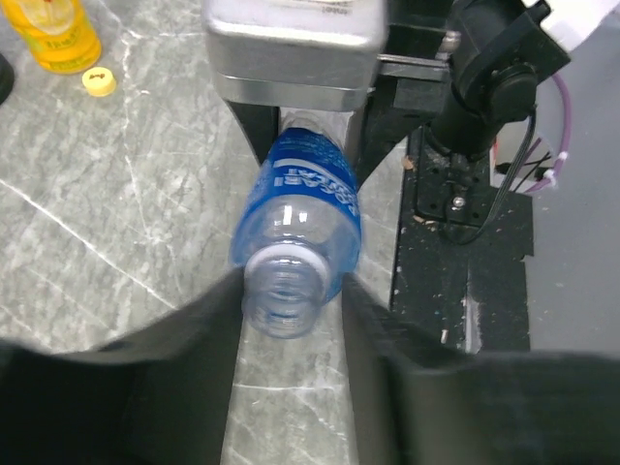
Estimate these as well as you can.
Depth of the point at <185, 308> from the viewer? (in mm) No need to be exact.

104 millimeters

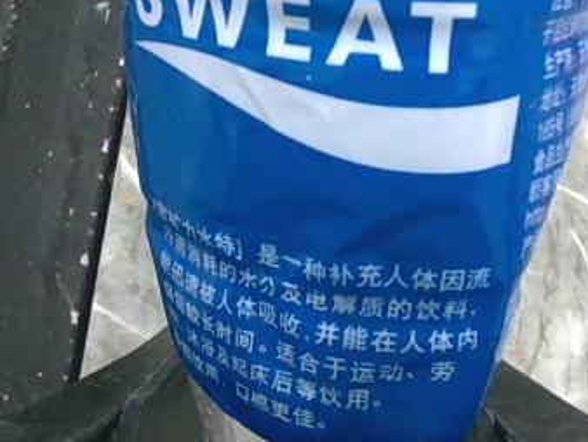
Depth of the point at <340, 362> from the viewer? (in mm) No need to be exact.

68 millimeters

